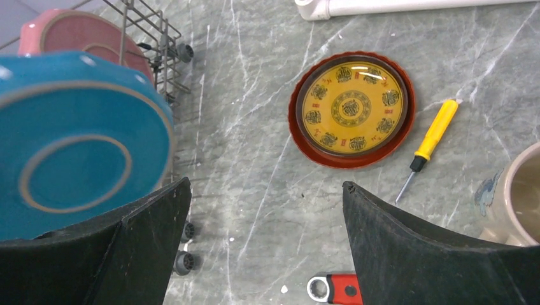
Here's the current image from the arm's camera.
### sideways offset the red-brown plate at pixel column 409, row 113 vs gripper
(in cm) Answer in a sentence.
For the fingers to line up with the red-brown plate at pixel column 409, row 113, the hand should shift 17.7 cm to the right.

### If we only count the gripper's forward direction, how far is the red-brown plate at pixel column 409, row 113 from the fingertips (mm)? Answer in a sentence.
Along the tool axis, the red-brown plate at pixel column 409, row 113 sits beyond the tool tip by 182 mm.

